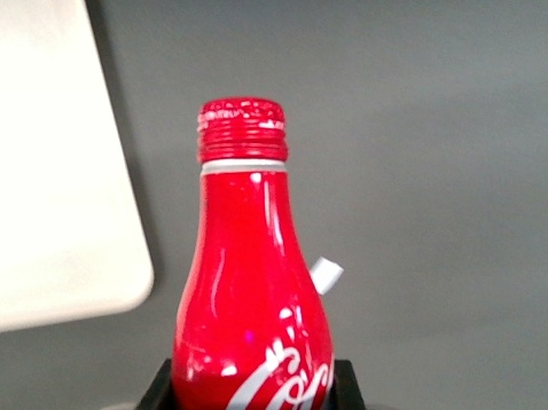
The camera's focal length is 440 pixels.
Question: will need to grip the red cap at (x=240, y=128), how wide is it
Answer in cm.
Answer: 1.8 cm

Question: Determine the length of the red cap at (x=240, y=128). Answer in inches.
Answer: 1.0 in

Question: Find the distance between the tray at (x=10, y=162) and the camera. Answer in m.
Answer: 0.322 m

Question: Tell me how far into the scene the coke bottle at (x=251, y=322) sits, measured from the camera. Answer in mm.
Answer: 122 mm

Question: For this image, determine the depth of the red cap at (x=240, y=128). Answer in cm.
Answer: 12.8 cm

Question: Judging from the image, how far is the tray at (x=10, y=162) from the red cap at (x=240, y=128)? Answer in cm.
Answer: 27.0 cm

